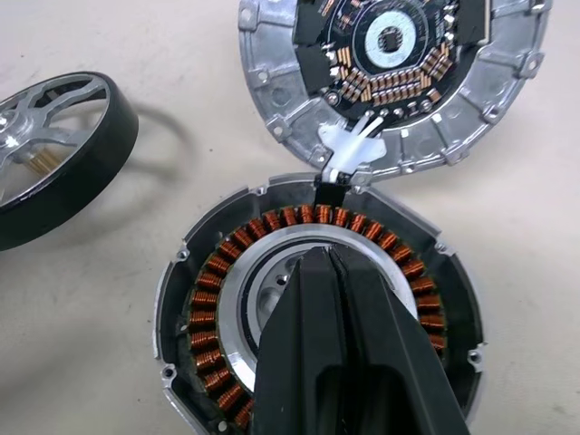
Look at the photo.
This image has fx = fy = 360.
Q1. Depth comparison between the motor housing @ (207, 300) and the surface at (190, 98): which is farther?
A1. the surface at (190, 98)

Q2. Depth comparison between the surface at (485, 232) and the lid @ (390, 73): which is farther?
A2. the surface at (485, 232)

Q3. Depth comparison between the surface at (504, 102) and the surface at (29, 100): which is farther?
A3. the surface at (29, 100)

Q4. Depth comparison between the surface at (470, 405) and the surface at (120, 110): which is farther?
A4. the surface at (120, 110)

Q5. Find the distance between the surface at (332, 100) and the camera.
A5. 11.4 centimetres

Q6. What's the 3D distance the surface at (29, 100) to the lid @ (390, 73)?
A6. 13.9 centimetres

